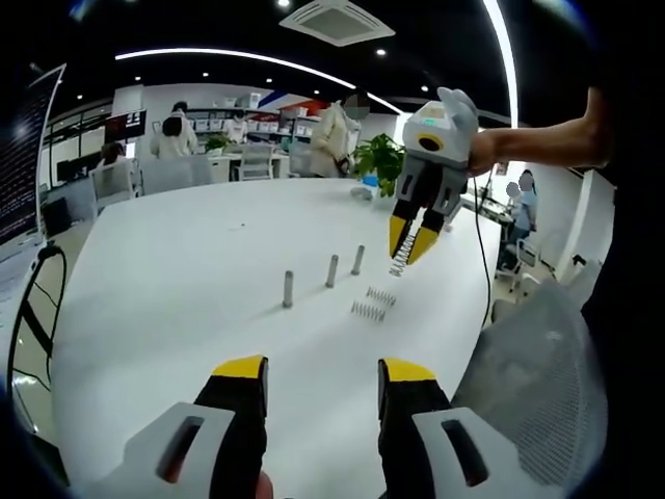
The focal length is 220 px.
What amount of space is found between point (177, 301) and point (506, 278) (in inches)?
142.19

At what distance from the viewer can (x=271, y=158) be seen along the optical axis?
3.00 m

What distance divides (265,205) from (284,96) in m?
6.00

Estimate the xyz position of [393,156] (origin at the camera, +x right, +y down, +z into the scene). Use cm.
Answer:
(26.4, -40.6, 78.1)

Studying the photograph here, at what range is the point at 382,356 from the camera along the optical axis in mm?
263

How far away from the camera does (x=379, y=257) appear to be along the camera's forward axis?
1.686 feet

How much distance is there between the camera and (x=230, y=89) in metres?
3.95

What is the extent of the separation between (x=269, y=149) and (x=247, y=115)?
115.08 inches

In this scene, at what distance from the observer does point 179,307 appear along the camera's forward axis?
270mm

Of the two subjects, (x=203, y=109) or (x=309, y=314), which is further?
(x=203, y=109)

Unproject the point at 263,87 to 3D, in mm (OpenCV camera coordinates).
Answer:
(-1690, -4551, 4380)

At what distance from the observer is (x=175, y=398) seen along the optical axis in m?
0.15

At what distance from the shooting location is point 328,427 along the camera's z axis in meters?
0.17

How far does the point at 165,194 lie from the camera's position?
75.9 centimetres

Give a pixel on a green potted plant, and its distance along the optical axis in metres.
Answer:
(377, 162), 0.839 metres

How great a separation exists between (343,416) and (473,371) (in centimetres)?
22.2

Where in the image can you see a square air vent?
[335,18]

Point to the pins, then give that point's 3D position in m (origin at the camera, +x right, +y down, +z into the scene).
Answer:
(333, 271), at (0.010, 0.022, 0.367)

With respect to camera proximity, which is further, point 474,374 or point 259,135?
point 259,135

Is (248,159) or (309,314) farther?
(248,159)
